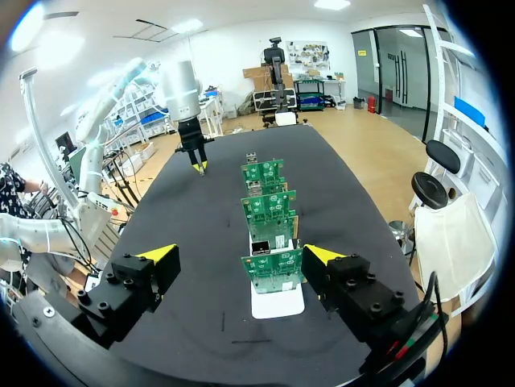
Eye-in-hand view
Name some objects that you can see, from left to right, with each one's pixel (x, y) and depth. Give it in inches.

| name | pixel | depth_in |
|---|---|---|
| white storage shelf | [131, 108] | 138.3 |
| cardboard box | [253, 72] | 108.7 |
| cardboard box | [264, 83] | 112.3 |
| green circuit board | [267, 173] | 10.4 |
| green circuit board | [269, 218] | 8.7 |
| green circuit board | [278, 272] | 6.2 |
| green circuit board | [282, 186] | 11.1 |
| white pegboard | [302, 56] | 114.7 |
| metal trash can | [358, 102] | 126.6 |
| red fire extinguisher | [371, 99] | 113.3 |

